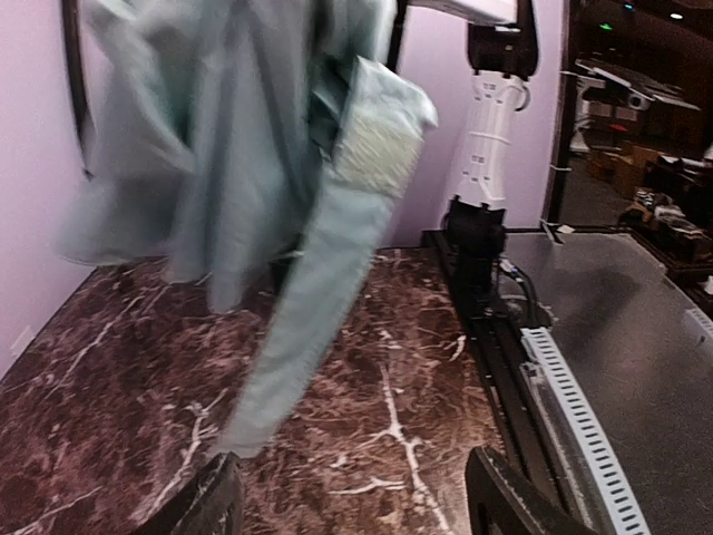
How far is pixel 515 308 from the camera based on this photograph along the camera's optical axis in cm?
55.6

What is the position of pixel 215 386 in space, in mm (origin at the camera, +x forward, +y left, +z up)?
(440, 163, -145)

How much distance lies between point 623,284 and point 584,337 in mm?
218

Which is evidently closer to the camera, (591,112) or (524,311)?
(524,311)

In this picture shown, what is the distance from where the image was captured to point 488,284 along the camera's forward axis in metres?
0.575

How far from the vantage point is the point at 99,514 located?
0.272m

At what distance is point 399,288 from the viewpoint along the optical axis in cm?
62.1

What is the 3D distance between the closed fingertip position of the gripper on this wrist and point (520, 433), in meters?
0.349

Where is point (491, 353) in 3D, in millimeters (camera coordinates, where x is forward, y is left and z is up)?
(473, -191, -112)

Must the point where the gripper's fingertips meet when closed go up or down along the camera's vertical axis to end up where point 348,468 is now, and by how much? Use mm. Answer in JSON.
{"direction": "down", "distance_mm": 142}

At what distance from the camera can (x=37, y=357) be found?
0.463 m

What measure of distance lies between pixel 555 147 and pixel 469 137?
0.342 meters

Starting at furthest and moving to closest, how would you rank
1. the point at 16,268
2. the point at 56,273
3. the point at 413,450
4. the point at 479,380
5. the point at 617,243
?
the point at 617,243
the point at 56,273
the point at 16,268
the point at 479,380
the point at 413,450

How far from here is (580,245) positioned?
2.400 feet

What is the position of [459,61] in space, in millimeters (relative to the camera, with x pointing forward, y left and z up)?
(635, -214, 394)

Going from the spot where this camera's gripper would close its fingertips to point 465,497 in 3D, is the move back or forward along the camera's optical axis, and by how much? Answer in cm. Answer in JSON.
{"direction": "forward", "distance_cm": 21.1}

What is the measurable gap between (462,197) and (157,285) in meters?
0.544

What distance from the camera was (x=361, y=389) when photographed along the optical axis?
435 mm

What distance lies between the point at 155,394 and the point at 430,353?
0.359m

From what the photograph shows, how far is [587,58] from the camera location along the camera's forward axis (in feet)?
1.845

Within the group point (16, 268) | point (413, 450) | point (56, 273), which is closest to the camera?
point (413, 450)

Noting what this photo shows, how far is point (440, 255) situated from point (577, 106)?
428 millimetres

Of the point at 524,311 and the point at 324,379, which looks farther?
the point at 524,311

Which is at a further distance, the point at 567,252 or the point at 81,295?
the point at 567,252

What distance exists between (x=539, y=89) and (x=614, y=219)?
2881 millimetres

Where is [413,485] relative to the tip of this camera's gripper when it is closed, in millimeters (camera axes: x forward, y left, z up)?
(229, -61, -153)

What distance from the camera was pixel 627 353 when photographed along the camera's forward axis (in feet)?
1.443
